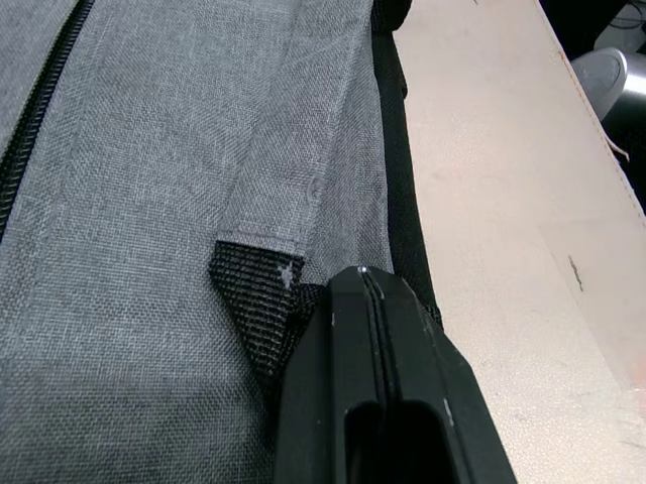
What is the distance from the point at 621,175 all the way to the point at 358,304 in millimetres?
144

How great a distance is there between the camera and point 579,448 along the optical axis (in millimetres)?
106

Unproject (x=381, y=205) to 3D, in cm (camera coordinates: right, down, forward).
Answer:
(1.6, -0.9, 11.2)

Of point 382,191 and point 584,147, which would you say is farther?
point 584,147

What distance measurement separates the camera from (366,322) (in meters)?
0.069

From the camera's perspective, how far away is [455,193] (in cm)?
15.0

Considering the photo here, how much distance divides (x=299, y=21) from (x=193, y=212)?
2.84 inches

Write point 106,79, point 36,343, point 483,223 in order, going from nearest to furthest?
point 36,343 → point 106,79 → point 483,223

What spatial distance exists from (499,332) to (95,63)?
137 mm

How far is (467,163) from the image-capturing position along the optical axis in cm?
15.8

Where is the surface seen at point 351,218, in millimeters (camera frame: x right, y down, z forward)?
(7, -5, 105)

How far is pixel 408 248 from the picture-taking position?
0.358 feet

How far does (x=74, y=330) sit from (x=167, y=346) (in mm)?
17

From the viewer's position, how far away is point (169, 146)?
0.098 metres

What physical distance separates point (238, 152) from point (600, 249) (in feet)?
0.418

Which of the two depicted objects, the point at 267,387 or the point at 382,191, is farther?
the point at 382,191

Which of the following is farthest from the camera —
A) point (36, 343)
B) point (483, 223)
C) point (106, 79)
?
point (483, 223)

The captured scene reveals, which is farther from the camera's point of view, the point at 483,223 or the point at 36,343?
the point at 483,223

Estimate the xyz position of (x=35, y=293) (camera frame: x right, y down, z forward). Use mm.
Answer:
(-55, 11, 75)

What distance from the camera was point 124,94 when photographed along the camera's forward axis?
10.0cm

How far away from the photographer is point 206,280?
0.282ft

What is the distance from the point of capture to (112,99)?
99 millimetres

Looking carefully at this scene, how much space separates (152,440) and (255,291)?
0.032 meters
